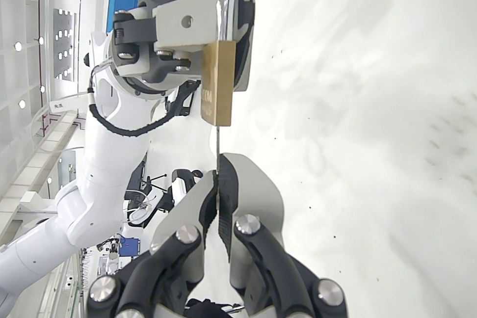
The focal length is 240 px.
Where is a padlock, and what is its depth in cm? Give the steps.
Pixel: (216, 86)
Edges: (216, 125), (219, 42)
Apparent size = √((219 - 216)² + (125 - 42)²) = 83 px
Actual size ≈ 3.2 cm
Distance from the camera = focal length · actual size / apparent size = 240 · 3.2 / 83 = 9.3 cm
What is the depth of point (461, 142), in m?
0.14
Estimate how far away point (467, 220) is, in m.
0.14
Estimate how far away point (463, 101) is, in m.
0.14
